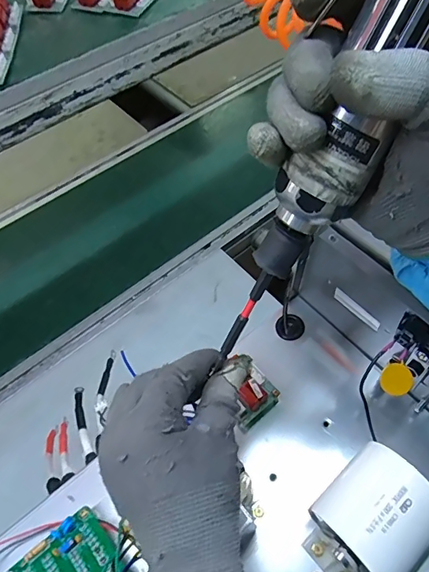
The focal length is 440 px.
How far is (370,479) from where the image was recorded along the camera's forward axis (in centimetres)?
30.9

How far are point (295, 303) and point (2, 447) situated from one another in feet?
1.617

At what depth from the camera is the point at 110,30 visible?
20.88 inches

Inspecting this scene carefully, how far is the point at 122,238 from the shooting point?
3.030 ft

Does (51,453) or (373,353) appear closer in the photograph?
(373,353)

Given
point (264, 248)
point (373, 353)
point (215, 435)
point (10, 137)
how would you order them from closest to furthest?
1. point (264, 248)
2. point (215, 435)
3. point (373, 353)
4. point (10, 137)

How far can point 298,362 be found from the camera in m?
0.466

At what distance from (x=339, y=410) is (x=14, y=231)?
731mm

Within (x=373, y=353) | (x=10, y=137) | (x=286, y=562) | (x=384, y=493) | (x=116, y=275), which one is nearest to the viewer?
(x=384, y=493)

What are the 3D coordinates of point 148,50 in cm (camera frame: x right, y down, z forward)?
(-7.7, -28.6, 54.1)

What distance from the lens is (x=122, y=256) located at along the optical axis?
90.0cm

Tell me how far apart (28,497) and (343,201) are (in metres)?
0.662

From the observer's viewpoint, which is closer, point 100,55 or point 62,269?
point 100,55

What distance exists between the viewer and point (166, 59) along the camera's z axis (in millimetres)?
563

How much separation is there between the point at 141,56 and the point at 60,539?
1.668ft

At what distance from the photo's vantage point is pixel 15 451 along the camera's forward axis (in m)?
0.684

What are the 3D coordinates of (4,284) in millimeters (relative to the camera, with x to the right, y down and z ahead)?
(-374, -3, 852)

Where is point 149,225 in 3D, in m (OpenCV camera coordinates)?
(-0.129, -0.126, 0.939)

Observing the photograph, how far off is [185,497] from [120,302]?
0.595 meters

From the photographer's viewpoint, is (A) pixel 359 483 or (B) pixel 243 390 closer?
(A) pixel 359 483

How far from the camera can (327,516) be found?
30.2 cm

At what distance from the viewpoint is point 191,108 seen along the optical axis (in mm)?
1085

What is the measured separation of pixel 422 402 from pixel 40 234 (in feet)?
2.524
